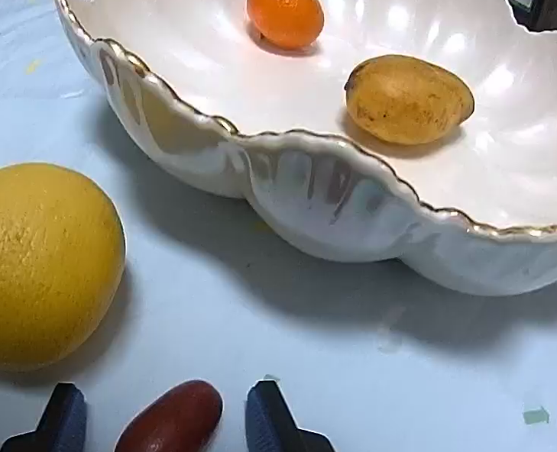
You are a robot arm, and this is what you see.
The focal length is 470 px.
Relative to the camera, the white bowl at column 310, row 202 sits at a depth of 0.109 metres.
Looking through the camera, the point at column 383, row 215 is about 0.102 metres away.
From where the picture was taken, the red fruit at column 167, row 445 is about 0.099 metres away.
